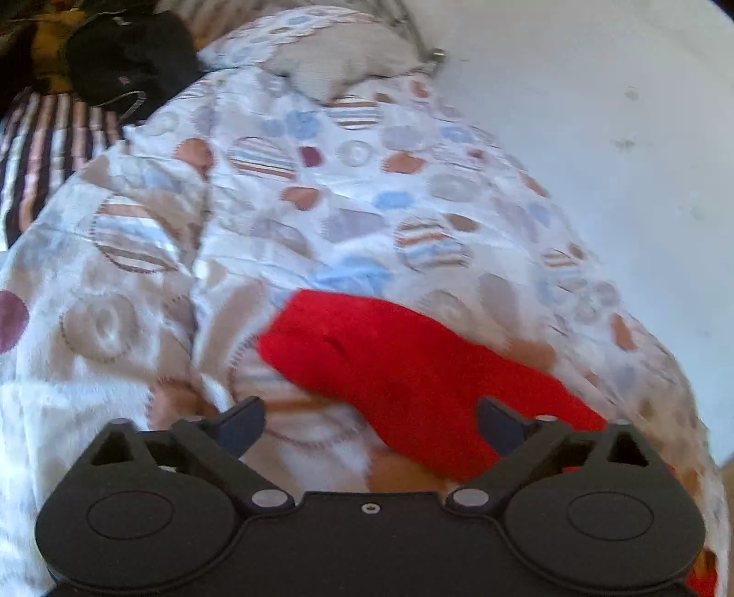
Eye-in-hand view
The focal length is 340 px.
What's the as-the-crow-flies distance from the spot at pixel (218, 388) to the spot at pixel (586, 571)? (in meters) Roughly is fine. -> 0.20
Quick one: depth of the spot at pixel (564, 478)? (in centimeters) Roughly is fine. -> 6
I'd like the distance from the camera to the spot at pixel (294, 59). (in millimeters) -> 462
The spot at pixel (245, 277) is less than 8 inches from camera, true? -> nope
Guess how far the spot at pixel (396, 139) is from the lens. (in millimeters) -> 515
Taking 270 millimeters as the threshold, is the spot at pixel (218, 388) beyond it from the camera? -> nope
